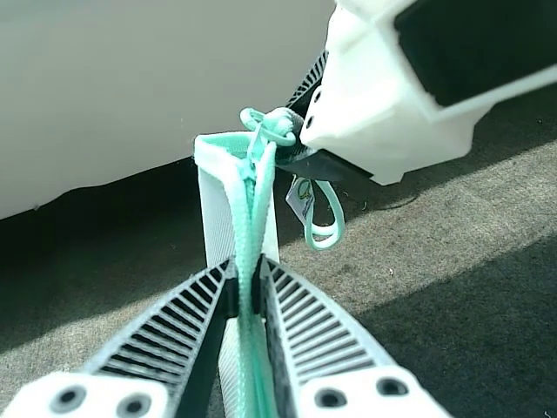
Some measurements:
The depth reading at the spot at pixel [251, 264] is 130 mm.
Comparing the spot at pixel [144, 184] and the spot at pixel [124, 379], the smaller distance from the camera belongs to the spot at pixel [124, 379].
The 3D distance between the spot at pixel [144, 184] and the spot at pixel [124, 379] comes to 493 mm.
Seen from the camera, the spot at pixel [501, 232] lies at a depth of 378 mm.
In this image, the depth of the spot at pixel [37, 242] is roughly 507 mm.
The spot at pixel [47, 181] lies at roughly 400 mm from the camera.
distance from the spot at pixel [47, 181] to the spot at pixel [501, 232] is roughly 452 mm
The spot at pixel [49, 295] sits 441 mm from the camera.
